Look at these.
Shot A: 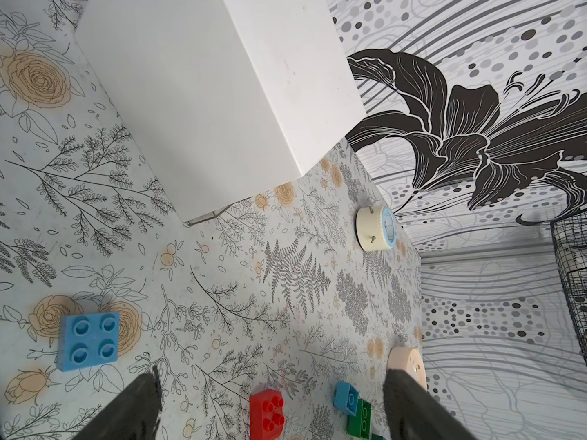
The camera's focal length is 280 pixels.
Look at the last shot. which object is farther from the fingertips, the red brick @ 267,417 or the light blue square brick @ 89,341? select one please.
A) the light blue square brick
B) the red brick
B
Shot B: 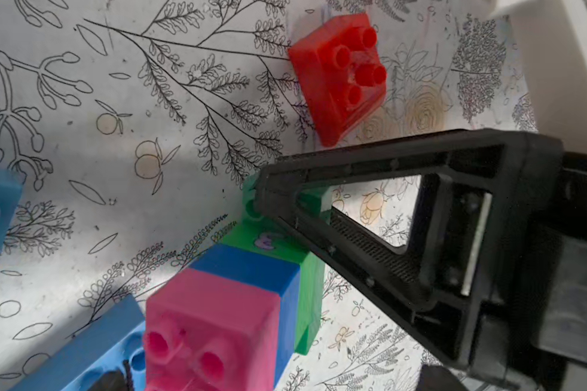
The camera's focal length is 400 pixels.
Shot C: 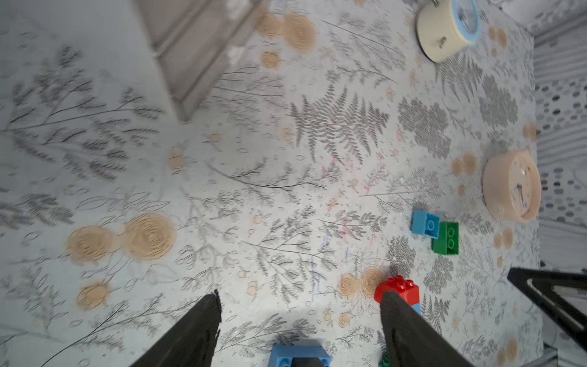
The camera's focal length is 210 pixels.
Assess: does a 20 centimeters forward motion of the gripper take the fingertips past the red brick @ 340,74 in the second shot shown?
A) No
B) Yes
B
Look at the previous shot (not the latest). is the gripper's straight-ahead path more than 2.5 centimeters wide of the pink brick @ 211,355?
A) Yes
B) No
B
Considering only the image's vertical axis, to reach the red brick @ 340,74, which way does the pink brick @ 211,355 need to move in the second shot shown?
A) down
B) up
B
